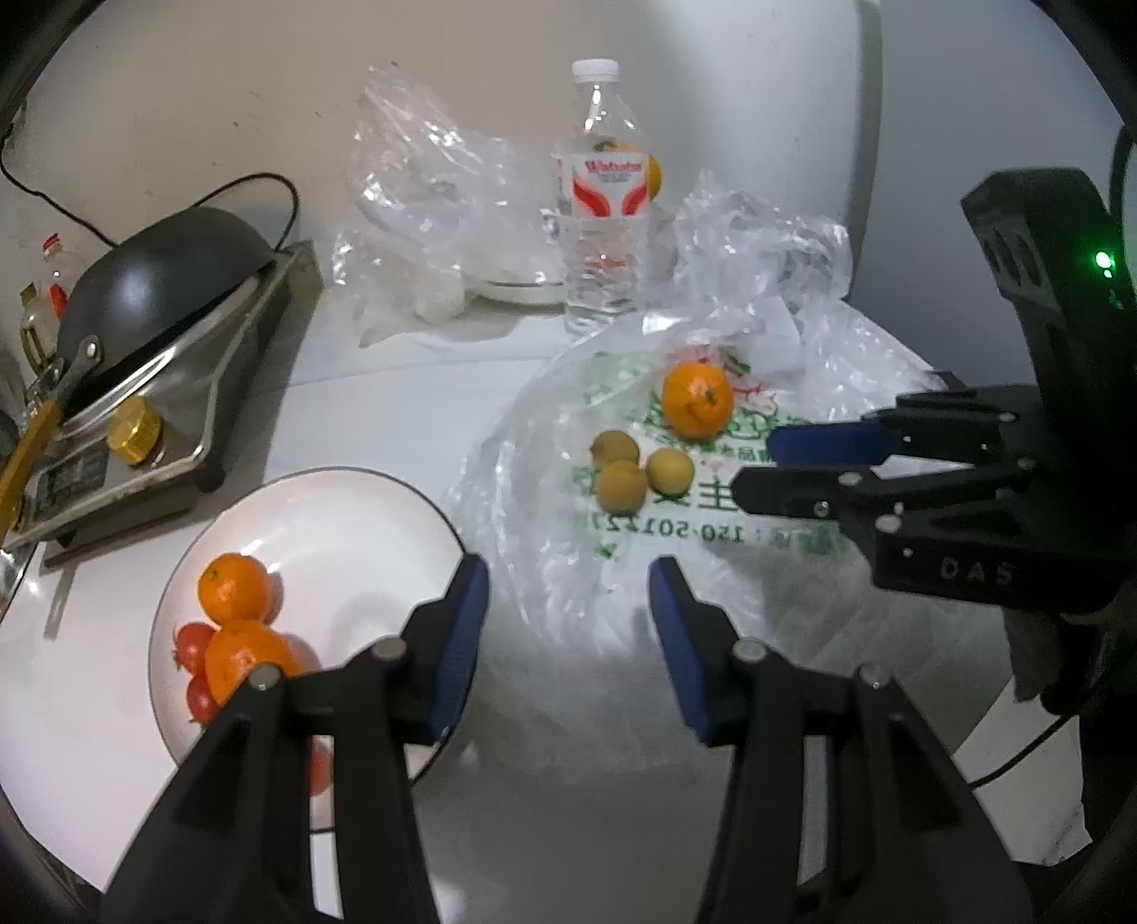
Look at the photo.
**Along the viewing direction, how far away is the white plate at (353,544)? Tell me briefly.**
19.7 cm or so.

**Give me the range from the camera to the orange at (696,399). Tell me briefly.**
About 23.4 cm from the camera.

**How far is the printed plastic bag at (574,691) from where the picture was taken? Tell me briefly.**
About 15.4 cm.

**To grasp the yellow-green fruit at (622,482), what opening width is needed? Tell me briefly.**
It measures about 2.5 cm.

